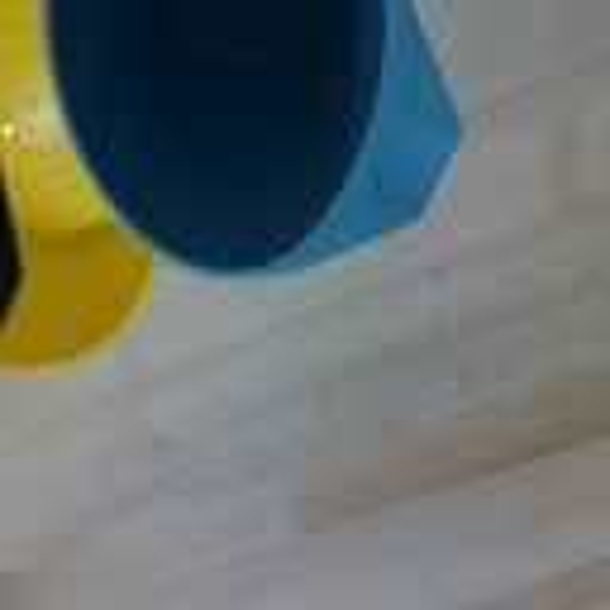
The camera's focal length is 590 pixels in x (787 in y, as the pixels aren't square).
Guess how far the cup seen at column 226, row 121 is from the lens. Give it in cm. 20.2
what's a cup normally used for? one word Drinking
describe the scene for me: A blue cup-like container with an open top and an angular side sits at the top of the view, partly cut off. To its left is a yellow rounded item with concentric rings, with something black at the image edge. The rest is a light wood surface with plank-like strips.
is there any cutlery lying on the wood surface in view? No, none visible.
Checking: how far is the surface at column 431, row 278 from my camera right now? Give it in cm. 27.2
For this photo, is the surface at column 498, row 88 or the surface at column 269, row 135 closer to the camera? surface at column 269, row 135
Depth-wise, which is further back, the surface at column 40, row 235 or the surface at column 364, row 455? surface at column 364, row 455
